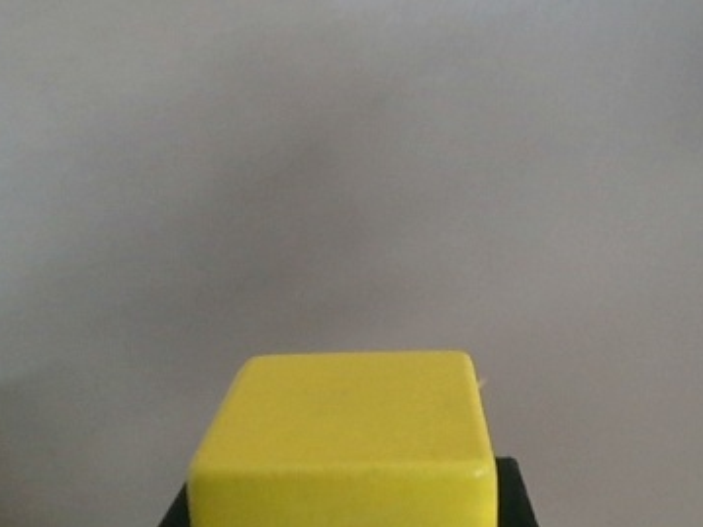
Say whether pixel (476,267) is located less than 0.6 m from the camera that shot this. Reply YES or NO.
YES
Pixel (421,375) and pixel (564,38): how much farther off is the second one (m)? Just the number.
0.193
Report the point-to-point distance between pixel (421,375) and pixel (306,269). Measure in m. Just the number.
0.246
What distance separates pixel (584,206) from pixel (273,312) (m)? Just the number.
0.173
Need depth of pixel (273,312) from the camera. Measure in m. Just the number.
0.412
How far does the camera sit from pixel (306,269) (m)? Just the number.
0.403
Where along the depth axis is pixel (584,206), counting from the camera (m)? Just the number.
0.381
